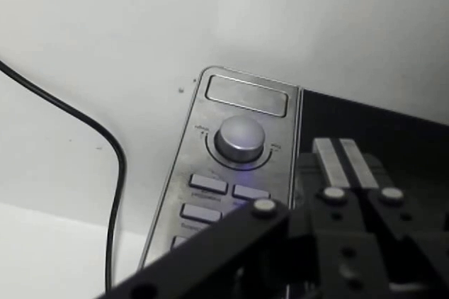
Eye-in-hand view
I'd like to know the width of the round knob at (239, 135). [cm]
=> around 3.2 centimetres
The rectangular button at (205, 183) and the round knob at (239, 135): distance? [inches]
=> around 1.6 inches
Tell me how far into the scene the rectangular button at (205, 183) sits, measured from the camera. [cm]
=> around 29.4 centimetres
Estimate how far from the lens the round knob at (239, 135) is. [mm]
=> around 313 millimetres
